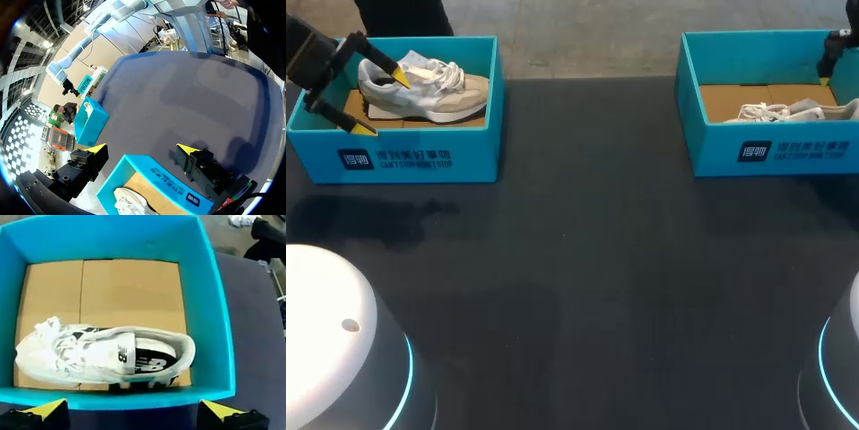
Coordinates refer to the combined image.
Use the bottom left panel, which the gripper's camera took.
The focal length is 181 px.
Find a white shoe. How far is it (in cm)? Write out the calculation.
Location: (105, 355)
Edges: (101, 383), (108, 328)
Apparent size = sqrt((108 - 101)^2 + (383 - 328)^2) = 55 px
True size: about 7.4 cm
Depth = focal length * true size / apparent size = 181 * 7.4 / 55 = 24.4 cm
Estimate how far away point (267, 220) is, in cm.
170.8
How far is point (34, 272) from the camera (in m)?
0.347
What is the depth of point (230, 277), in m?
0.396
